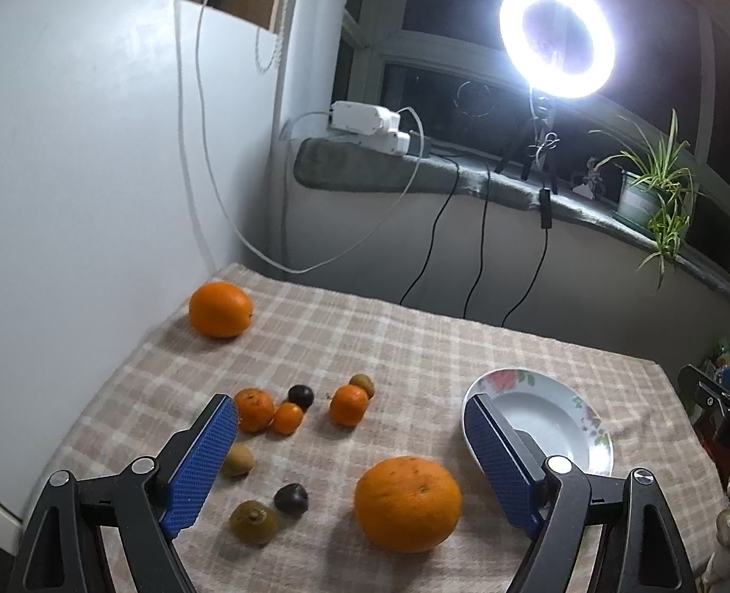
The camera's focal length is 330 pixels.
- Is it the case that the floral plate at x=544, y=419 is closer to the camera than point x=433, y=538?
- no
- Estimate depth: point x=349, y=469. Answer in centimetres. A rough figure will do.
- 24 cm
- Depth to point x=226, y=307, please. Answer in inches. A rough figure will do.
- 13 in
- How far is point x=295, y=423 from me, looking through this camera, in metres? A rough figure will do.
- 0.27 m
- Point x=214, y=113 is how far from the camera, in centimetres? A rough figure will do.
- 35 cm
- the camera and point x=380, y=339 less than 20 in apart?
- yes
